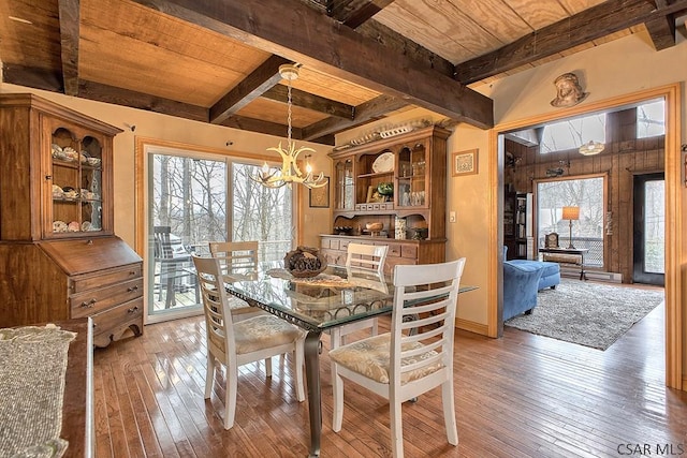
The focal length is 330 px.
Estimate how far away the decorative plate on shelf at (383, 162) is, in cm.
449.2
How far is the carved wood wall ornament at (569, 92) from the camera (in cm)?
282.0
